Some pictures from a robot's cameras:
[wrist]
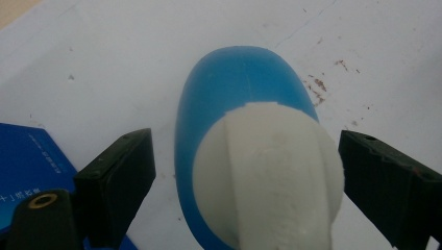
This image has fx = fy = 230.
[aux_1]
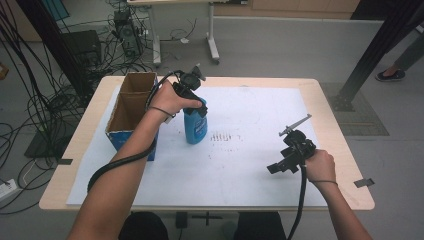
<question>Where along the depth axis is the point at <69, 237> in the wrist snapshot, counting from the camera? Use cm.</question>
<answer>5</answer>
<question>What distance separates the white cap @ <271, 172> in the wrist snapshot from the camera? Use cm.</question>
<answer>4</answer>
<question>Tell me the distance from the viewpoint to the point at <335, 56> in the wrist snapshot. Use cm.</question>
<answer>24</answer>
